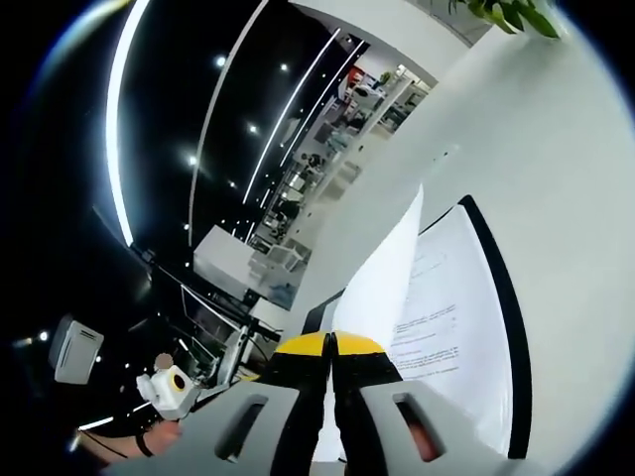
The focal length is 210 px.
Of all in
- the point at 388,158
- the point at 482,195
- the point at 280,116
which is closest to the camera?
the point at 482,195

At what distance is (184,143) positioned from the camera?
2.35 m

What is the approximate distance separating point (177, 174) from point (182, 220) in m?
1.10

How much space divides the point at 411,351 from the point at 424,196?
0.881ft

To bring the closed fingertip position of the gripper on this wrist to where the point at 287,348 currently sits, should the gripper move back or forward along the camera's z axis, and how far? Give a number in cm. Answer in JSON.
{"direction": "back", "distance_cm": 3.8}

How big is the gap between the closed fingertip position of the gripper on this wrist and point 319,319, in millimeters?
363

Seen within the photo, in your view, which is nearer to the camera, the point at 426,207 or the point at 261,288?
the point at 426,207

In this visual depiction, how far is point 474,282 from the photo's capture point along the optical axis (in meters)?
0.16

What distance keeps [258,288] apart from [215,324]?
3.77m

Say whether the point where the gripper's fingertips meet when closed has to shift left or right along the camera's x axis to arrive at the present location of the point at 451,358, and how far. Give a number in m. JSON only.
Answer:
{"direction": "right", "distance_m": 0.104}

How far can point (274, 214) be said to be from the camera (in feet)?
16.65

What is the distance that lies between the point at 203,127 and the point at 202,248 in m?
2.88

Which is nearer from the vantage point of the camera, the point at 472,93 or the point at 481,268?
the point at 481,268

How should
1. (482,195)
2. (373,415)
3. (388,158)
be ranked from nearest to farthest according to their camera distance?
(373,415)
(482,195)
(388,158)

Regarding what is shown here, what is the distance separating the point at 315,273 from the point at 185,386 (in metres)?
0.58

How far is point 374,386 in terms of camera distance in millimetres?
58

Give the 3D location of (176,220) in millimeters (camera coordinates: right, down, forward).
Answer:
(-2813, -417, 3218)

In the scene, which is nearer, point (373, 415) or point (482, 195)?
point (373, 415)

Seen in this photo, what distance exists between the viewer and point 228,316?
0.61 meters

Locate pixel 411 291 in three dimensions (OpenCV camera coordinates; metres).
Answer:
(0.106, 0.060, 0.240)

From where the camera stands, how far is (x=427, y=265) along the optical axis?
240 millimetres

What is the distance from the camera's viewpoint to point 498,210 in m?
0.17

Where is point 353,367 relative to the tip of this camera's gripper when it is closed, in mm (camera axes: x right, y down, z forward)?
(7, -12, -52)

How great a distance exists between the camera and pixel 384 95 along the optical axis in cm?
350.2

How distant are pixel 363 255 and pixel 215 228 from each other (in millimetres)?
5115

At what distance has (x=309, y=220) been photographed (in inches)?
109.11

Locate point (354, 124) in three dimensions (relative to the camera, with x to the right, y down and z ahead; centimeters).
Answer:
(69.5, -279.7, 436.5)
